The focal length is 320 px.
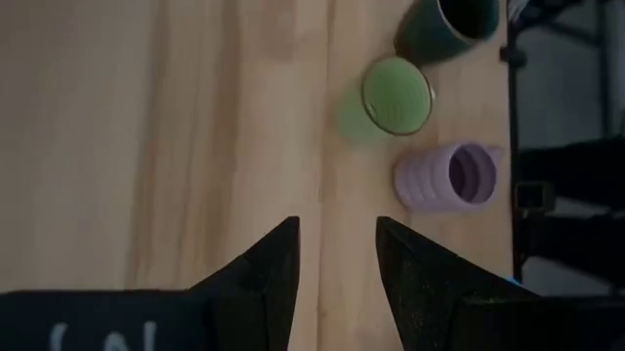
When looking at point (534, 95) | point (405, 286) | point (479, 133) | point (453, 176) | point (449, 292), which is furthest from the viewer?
point (534, 95)

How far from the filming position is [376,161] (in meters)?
0.44

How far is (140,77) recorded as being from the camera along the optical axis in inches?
13.74

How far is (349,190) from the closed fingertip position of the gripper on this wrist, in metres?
0.32

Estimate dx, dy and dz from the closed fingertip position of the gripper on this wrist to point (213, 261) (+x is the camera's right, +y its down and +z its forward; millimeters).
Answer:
(-125, 75, 249)

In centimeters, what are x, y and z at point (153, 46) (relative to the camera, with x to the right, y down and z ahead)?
(-18.3, -15.1, 35.7)

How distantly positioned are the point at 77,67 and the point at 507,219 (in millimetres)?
624

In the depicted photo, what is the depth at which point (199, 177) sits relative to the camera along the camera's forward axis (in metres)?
0.36

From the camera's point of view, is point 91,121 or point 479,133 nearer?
point 91,121

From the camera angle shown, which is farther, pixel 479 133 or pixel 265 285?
pixel 479 133

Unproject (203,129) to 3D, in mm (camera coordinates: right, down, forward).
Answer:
(-129, -58, 367)

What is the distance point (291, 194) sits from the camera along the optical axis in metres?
0.40

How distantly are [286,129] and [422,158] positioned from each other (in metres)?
0.17

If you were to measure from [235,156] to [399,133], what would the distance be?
0.623 feet

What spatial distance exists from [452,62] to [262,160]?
34.8 centimetres

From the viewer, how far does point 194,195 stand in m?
0.36

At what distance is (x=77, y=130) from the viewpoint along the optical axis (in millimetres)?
325

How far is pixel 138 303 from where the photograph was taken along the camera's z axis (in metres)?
0.04

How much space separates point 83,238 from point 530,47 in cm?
76.8

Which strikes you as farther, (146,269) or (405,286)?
(146,269)

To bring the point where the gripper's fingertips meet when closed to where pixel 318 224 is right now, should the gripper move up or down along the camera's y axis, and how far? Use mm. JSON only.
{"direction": "down", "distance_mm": 40}

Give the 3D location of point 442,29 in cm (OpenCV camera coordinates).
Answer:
(14.9, -17.3, 36.4)

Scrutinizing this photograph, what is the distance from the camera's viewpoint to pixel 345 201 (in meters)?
0.42

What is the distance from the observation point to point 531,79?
0.59 m

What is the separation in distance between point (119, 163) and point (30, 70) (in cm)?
12.3

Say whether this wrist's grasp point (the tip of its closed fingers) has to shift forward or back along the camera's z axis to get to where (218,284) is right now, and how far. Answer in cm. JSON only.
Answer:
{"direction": "back", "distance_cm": 4.7}

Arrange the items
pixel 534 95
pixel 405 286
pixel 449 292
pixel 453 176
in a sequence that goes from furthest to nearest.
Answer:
pixel 534 95
pixel 453 176
pixel 405 286
pixel 449 292
